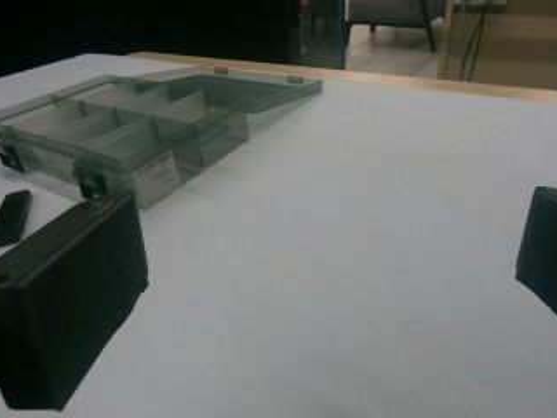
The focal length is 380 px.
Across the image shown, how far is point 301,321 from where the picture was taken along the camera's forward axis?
0.594ft

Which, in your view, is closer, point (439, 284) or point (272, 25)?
point (439, 284)

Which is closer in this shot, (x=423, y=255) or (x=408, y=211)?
(x=423, y=255)

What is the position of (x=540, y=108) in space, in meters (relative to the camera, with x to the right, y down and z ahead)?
(0.247, -0.095, 0.338)

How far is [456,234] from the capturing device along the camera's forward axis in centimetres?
21.4

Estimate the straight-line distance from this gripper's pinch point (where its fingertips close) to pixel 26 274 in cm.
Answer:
7.6

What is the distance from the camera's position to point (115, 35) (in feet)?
3.182

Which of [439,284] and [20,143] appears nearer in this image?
[439,284]

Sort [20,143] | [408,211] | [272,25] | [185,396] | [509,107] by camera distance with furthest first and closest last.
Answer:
[272,25]
[509,107]
[20,143]
[408,211]
[185,396]

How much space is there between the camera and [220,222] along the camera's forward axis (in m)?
0.254

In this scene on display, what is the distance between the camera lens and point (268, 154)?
12.90 inches

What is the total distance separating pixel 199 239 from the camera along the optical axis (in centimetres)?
24.1

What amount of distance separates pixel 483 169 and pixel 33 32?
3.064 ft

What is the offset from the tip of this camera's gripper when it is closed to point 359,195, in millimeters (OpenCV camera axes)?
(40, -16, 149)

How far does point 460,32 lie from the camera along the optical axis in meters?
1.339

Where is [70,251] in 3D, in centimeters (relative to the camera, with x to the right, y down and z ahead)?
(-3.5, 0.7, 6.6)

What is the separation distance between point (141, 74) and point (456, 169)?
1.600ft

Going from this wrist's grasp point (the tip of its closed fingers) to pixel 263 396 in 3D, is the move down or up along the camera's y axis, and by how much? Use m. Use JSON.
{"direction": "down", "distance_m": 0.069}

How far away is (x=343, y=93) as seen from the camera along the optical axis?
0.432 m

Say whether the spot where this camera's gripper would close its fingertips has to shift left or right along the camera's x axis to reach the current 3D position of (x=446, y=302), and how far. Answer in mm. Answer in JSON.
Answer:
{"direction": "right", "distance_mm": 65}

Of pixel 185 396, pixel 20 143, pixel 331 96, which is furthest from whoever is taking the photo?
pixel 331 96

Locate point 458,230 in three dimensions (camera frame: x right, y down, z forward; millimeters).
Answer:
(107, 13, 216)

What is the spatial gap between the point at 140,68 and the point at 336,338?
0.572 meters

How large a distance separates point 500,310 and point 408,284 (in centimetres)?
4.4

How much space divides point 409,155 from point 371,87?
0.171m

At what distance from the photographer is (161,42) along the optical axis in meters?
1.087

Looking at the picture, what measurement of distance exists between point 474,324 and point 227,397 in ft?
0.371
